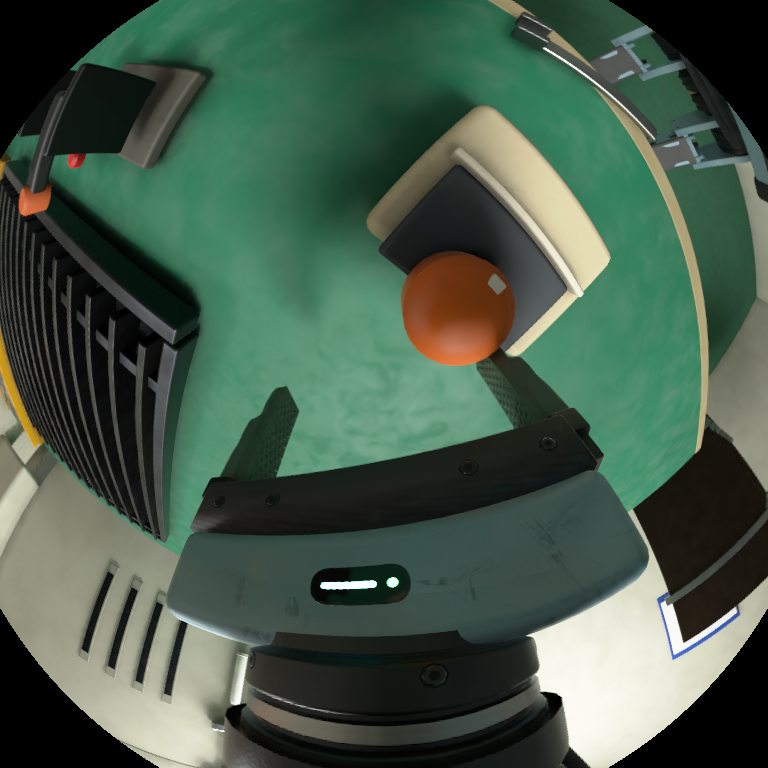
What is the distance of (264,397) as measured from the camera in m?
0.238

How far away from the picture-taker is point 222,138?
0.365 ft

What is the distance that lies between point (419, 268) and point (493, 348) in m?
0.049

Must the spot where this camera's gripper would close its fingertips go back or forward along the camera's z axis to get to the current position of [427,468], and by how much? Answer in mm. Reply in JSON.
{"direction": "back", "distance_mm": 92}

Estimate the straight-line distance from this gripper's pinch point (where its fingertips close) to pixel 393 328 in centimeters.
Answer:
6.0

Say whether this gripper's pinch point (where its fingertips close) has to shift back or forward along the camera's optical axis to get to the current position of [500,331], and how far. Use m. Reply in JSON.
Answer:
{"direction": "back", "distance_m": 0.043}

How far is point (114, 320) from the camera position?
13.9cm

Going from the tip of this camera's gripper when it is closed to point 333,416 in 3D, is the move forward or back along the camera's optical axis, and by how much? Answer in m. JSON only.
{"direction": "forward", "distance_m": 0.095}

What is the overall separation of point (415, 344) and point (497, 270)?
49mm

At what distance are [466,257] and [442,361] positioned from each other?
48 millimetres

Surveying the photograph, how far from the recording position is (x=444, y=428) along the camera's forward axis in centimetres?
25.3

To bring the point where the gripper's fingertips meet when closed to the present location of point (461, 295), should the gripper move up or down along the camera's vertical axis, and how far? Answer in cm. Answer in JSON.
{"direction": "up", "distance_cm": 3.2}

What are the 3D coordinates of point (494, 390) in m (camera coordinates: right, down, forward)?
(0.054, 0.003, 0.124)

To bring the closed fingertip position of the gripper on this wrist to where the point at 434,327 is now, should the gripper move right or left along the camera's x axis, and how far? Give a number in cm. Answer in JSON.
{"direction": "right", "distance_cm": 2.3}

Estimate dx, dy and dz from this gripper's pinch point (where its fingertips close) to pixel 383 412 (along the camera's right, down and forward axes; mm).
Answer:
(1, 30, 90)

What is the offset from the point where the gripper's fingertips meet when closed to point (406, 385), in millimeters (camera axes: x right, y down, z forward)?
(21, 5, 74)

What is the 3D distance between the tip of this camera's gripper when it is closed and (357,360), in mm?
66

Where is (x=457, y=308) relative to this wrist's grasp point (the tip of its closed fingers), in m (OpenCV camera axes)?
(0.032, -0.027, -0.049)

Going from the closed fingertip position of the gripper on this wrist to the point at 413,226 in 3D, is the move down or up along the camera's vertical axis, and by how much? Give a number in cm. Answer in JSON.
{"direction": "up", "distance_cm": 6.8}

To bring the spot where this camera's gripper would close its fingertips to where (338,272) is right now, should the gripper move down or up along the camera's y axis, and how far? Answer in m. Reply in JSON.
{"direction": "up", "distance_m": 0.075}
